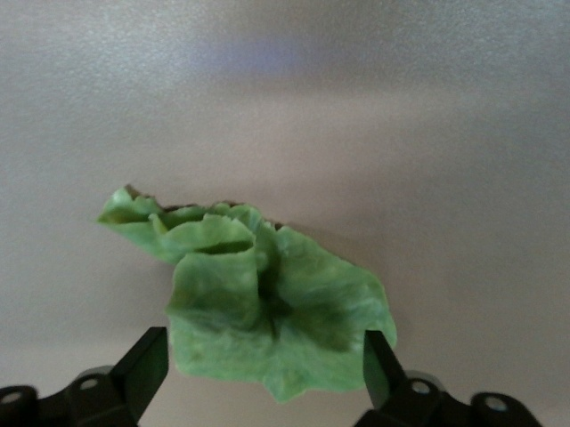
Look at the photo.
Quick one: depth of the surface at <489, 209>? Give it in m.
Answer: 0.145 m.
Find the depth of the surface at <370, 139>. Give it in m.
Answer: 0.133 m.
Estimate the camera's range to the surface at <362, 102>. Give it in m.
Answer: 0.127 m.
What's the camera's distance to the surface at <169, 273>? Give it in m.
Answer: 0.162 m.
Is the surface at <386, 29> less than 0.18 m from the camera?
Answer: Yes.
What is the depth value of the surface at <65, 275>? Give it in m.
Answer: 0.163 m.
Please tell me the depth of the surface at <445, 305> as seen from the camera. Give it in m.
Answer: 0.168 m.
